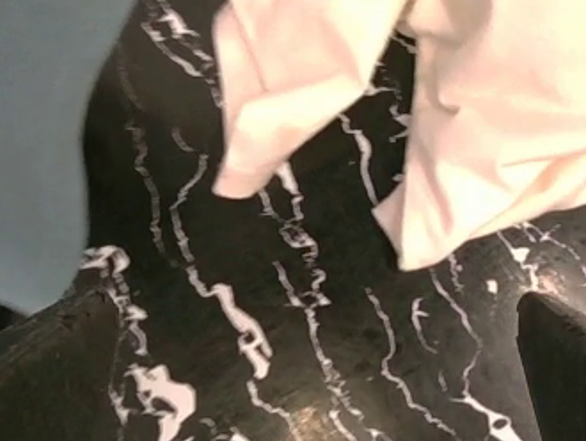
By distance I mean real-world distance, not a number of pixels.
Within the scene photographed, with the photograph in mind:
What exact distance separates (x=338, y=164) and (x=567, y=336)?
0.241 meters

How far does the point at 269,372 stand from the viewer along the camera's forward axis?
1.149ft

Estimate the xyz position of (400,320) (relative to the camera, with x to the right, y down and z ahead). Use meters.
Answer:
(0.053, 0.050, 0.342)

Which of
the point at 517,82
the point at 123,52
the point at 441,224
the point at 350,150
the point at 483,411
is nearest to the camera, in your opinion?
the point at 517,82

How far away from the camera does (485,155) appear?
29.5 centimetres

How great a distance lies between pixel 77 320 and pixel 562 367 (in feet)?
0.288

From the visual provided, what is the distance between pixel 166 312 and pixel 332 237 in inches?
3.73

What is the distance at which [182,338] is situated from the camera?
14.15 inches

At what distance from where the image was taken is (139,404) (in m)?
0.359

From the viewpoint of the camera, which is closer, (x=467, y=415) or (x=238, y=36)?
(x=467, y=415)

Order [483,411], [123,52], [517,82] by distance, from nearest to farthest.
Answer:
1. [517,82]
2. [483,411]
3. [123,52]

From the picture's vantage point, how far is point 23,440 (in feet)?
0.339

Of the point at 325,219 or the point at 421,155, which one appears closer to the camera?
the point at 421,155

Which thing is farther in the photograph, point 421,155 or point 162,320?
point 162,320

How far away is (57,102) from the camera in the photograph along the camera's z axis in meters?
0.270

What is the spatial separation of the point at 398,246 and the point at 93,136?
176 mm

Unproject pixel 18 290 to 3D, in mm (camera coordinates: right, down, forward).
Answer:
(-111, 28, 285)

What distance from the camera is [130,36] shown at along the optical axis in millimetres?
384

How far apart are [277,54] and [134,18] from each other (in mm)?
95

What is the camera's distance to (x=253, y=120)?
13.01 inches

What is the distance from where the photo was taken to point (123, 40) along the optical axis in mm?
384

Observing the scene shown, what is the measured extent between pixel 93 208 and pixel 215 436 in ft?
0.445

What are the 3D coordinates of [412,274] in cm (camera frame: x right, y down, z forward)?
(6.0, 2.7, 34.4)
